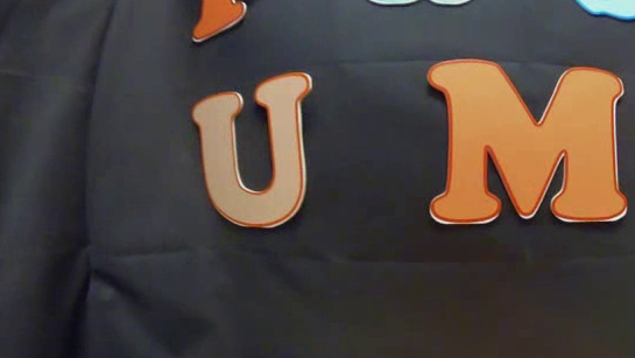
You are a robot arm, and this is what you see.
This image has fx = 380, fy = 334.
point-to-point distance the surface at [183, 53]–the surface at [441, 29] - 0.64 m
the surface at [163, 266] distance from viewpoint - 0.77 m
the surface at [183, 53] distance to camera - 0.89 m
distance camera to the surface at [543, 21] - 0.66 m
